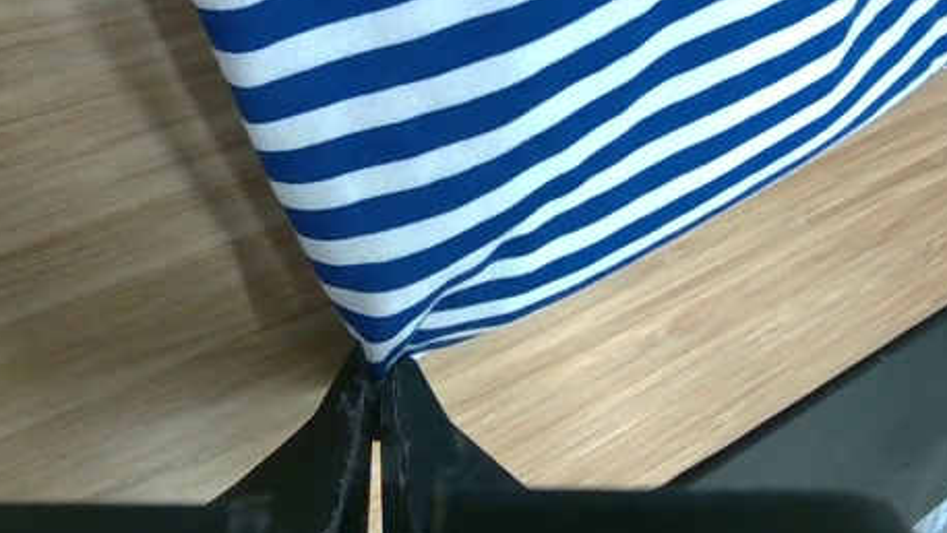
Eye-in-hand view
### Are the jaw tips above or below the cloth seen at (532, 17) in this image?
below

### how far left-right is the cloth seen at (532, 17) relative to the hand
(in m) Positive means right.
0.024

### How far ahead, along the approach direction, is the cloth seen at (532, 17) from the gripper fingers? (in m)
0.028

